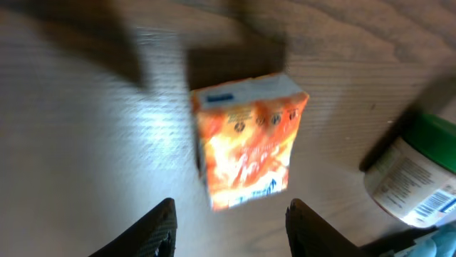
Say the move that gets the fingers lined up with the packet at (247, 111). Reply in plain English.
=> 8 millimeters to the right and 36 millimeters up should do it.
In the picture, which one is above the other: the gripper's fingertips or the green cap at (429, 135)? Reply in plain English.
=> The green cap at (429, 135) appears above the gripper's fingertips in the picture.
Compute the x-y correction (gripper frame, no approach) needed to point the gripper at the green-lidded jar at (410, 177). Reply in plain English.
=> The alignment correction needed for the green-lidded jar at (410, 177) in the tool frame is 149 millimeters to the right and 46 millimeters down.
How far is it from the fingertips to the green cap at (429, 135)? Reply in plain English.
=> It's 184 millimeters.
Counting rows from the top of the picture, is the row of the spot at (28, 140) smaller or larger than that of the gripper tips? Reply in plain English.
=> The row number is smaller for the spot at (28, 140).
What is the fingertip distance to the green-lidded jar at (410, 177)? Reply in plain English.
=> The gap is 176 millimeters.
